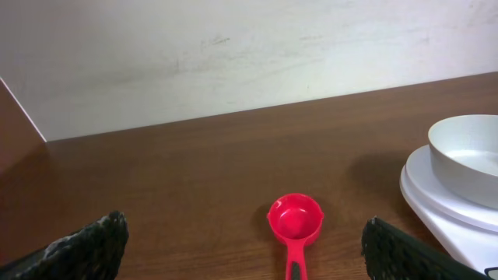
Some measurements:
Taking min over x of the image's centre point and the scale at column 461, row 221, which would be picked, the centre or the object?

The centre

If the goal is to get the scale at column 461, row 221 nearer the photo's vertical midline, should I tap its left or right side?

Right

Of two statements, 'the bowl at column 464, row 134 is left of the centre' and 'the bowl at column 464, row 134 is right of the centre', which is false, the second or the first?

The first

